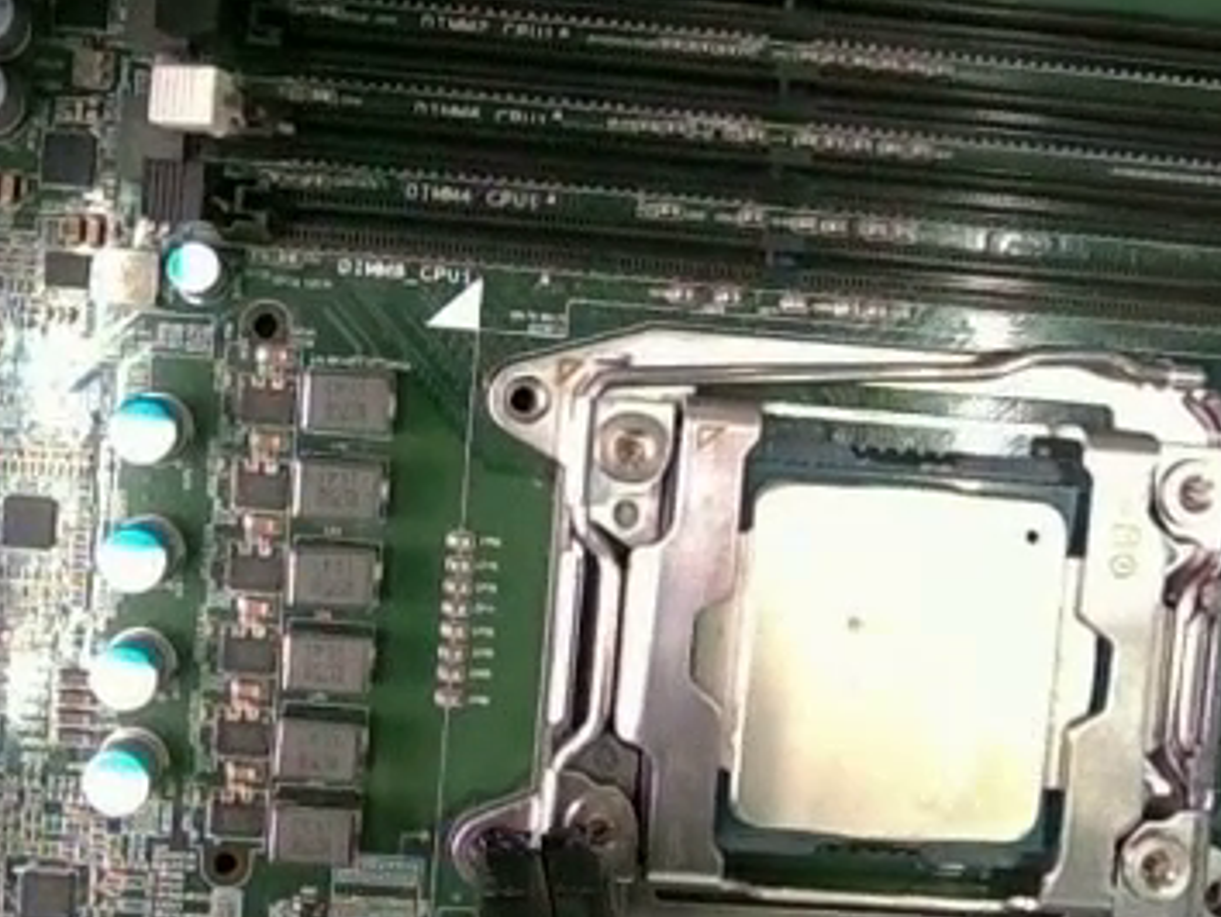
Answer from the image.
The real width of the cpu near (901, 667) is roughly 3.9 cm.
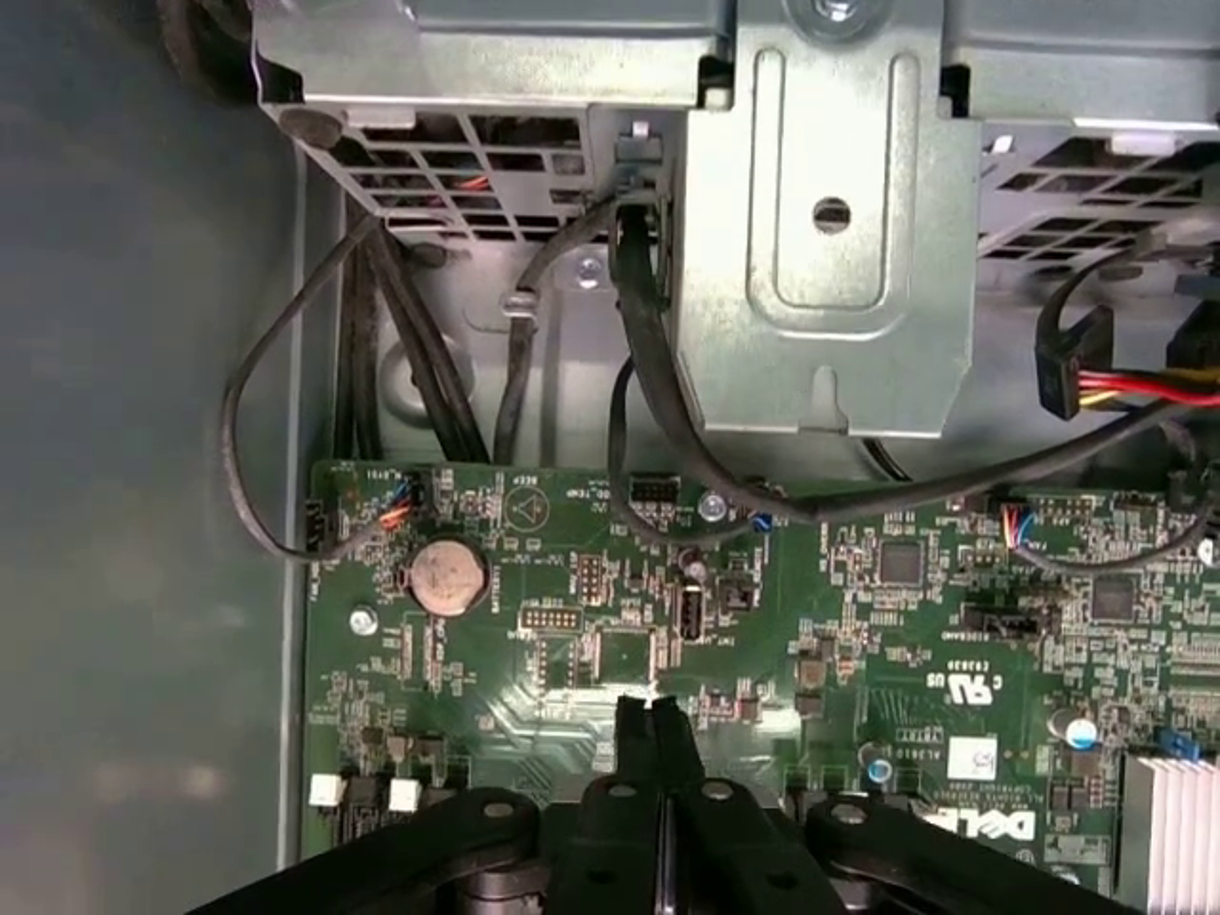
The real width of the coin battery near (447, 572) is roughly 2.0 cm.
